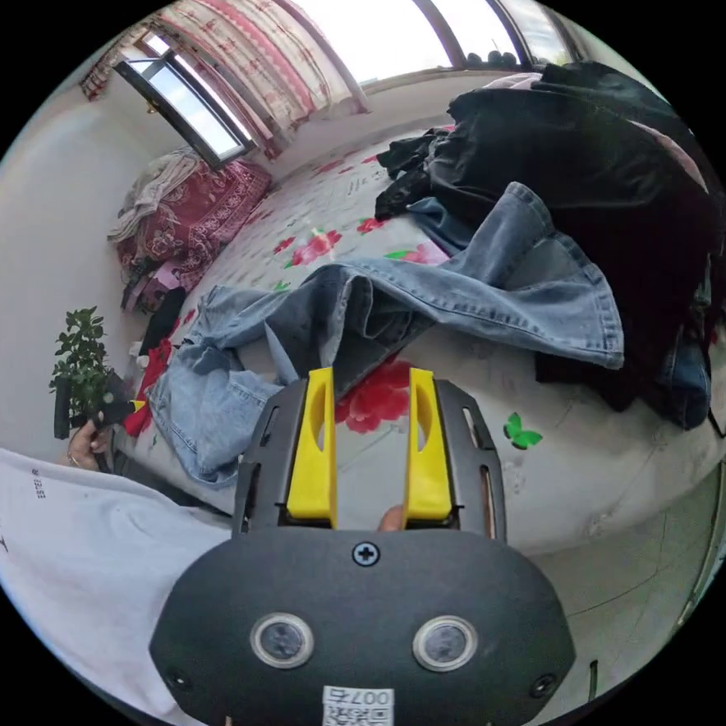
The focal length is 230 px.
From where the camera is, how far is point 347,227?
0.52m

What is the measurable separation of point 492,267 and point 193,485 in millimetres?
567

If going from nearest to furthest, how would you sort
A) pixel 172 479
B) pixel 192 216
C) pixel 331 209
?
pixel 172 479 < pixel 331 209 < pixel 192 216

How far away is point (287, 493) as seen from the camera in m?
0.06

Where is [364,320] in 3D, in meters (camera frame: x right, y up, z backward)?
(0.002, 0.051, -0.273)

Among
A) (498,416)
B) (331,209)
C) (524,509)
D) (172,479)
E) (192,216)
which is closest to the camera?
(524,509)

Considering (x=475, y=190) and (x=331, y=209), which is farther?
(x=331, y=209)

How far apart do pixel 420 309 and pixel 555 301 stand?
14.8 cm

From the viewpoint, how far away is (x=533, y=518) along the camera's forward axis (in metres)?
0.14

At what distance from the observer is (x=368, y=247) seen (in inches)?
16.92

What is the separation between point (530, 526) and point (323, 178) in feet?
4.58

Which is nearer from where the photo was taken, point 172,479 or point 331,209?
point 172,479

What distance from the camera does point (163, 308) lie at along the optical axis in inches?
32.24

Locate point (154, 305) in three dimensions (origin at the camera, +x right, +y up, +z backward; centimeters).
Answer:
(-112.3, 33.4, -91.9)

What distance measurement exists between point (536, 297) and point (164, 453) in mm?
749

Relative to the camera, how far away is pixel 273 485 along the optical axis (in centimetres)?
6.2

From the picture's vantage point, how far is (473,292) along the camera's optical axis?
225mm

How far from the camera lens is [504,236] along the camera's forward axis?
209mm

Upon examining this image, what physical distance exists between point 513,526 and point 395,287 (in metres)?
0.27

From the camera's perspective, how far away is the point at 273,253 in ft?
2.10

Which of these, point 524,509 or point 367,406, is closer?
point 524,509

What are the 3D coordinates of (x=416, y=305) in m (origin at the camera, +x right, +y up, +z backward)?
(0.059, 0.063, -0.245)

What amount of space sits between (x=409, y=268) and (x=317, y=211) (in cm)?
61.9
